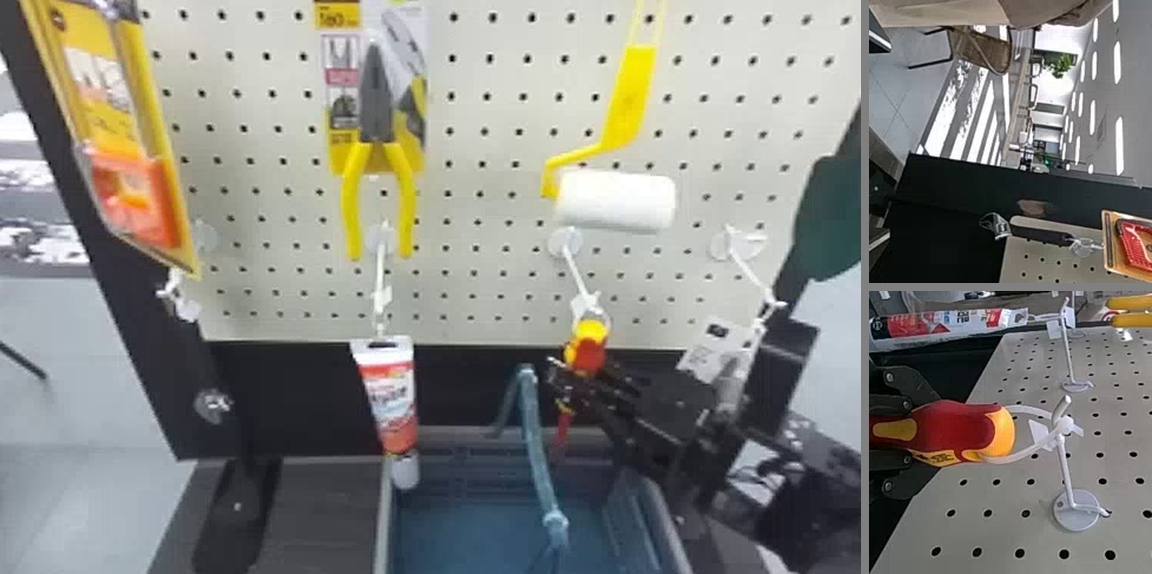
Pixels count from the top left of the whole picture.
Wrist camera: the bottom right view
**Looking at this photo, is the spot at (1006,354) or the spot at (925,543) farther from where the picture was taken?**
the spot at (1006,354)

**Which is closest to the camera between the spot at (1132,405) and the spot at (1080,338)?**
the spot at (1132,405)

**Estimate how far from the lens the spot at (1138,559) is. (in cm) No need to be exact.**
roughly 15 centimeters

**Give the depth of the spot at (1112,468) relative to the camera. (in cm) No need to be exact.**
roughly 20 centimeters

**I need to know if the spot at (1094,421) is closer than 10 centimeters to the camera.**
no

